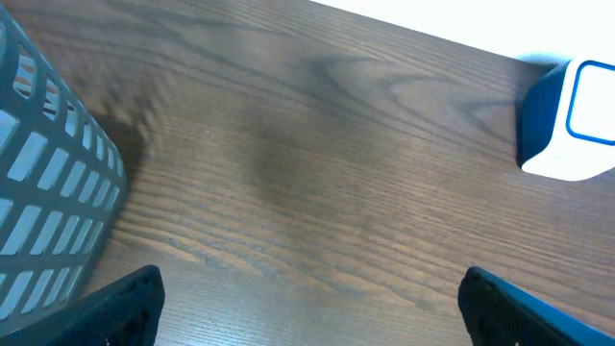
the spot at pixel <25, 237> distance to camera (mm) ... 190
more remote of the spot at pixel <214, 58> and the spot at pixel <74, 149> ... spot at pixel <214, 58>
camera depth of the spot at pixel <209, 106> (mm) ... 354
the spot at pixel <537, 149> camera distance (mm) ... 360
the spot at pixel <284, 266> depth value (mm) ... 319
the spot at pixel <373, 168> z distance from camera (mm) ... 365
the spot at pixel <373, 168> to the spot at pixel <209, 106> dist (mm) ... 202
